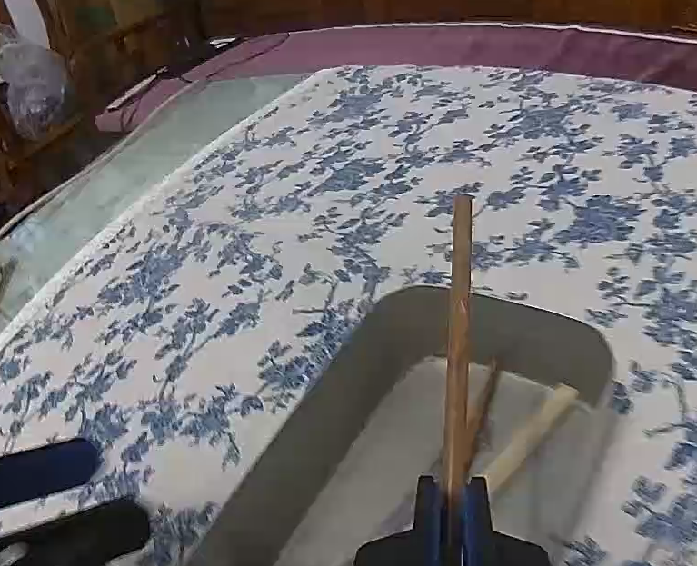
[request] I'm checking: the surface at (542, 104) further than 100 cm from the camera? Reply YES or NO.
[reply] NO
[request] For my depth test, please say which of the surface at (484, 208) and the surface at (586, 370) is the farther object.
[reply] Between the surface at (484, 208) and the surface at (586, 370), the greater distance from the camera belongs to the surface at (484, 208).
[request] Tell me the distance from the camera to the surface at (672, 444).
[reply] Measured from the camera, the surface at (672, 444) is 22.5 cm away.
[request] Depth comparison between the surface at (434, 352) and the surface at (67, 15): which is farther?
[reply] As for the surface at (434, 352) and the surface at (67, 15), the farther away is the surface at (67, 15).
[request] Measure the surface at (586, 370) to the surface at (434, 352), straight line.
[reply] A straight line from the surface at (586, 370) to the surface at (434, 352) would be 9.0 cm long.
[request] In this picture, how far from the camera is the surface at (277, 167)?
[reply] The camera is separated from the surface at (277, 167) by 56.5 cm.
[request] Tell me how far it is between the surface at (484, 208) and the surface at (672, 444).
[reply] The surface at (484, 208) and the surface at (672, 444) sit about 23.3 cm from each other.
